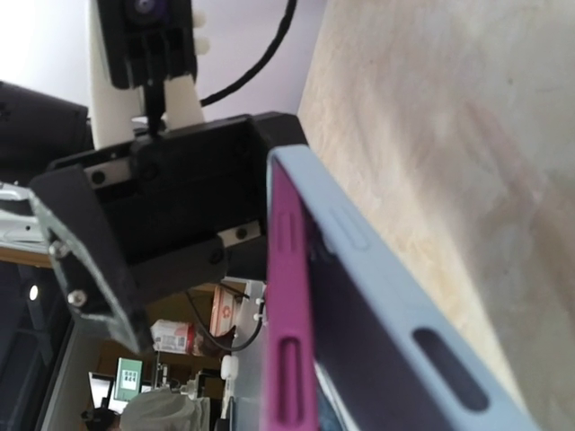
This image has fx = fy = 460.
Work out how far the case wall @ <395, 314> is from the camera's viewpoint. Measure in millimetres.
About 74 mm
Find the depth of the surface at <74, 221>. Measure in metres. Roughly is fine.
About 0.14 m
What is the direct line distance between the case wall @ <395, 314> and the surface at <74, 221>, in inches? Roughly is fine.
About 4 in
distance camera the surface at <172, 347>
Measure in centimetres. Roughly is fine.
About 102 cm
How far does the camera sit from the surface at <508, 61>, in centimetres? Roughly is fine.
About 16 cm
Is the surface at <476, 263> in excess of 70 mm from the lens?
Yes
